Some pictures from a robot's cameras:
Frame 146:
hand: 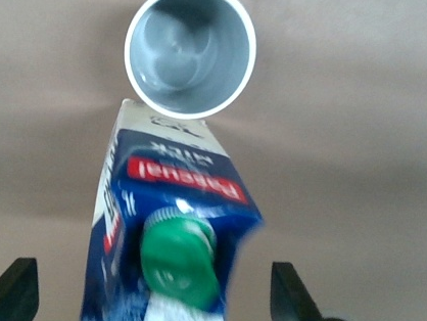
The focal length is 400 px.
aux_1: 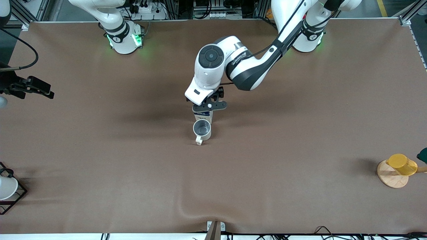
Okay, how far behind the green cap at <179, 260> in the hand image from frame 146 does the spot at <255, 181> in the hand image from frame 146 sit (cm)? 22.6
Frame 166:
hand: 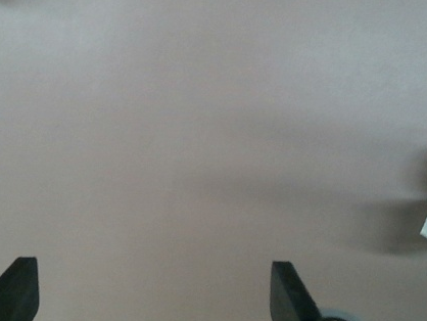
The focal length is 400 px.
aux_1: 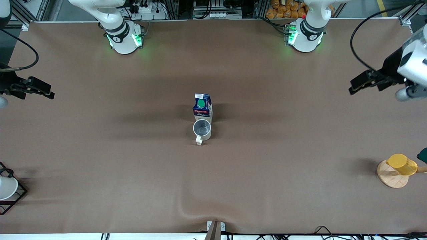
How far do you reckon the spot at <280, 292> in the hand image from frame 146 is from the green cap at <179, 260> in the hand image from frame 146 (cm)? 3.8
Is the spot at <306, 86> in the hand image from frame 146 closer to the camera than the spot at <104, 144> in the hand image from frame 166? yes
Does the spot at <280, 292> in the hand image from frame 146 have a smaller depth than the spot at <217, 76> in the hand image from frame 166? yes
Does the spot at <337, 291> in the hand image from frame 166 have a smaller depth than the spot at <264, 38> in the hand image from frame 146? no
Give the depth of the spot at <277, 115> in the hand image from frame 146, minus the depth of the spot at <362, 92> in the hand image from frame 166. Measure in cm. -27.2
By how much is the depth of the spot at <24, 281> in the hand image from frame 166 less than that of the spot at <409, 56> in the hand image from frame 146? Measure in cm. 23.5
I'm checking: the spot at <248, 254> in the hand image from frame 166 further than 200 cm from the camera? no
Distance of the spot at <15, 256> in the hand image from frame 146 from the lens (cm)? 35.9
